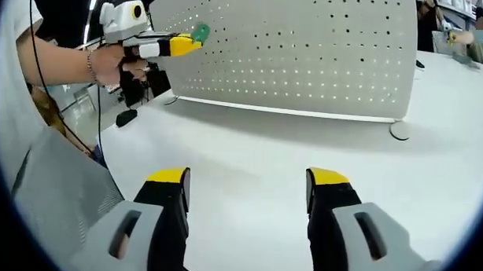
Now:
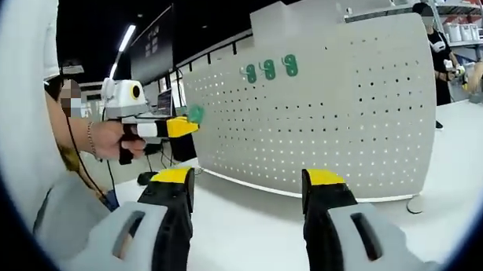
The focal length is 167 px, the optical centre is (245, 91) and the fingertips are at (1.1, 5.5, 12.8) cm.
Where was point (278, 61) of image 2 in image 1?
out of view
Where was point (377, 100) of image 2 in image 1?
[350, 18]
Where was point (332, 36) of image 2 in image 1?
out of view
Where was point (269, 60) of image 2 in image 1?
out of view
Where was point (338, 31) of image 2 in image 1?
out of view
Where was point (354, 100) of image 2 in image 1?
[325, 16]
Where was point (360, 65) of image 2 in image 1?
out of view
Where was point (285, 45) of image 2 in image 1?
out of view
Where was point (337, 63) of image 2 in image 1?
out of view
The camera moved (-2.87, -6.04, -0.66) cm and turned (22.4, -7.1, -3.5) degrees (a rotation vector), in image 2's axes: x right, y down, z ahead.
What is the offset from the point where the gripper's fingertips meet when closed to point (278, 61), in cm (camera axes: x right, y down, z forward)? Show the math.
In image 1: out of view, so can't triangulate
Depth by eye: about 34.9 cm
Right of the camera: about 7.0 cm
Down from the camera: about -6.5 cm
Offset = (right, down, depth) - fingertips = (7.0, -6.5, 34.9) - (1.1, 5.5, 12.8) = (5.9, -12.0, 22.1) cm
Between the fingers? no
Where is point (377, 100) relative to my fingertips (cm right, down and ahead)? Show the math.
In image 1: (350, 18)
Lens distortion: too large to triangulate
Depth by eye: about 22.9 cm
Right of the camera: about 23.5 cm
Down from the camera: about 1.5 cm
Offset = (right, down, depth) - fingertips = (23.5, 1.5, 22.9) - (1.1, 5.5, 12.8) = (22.4, -4.0, 10.1) cm
Between the fingers? no
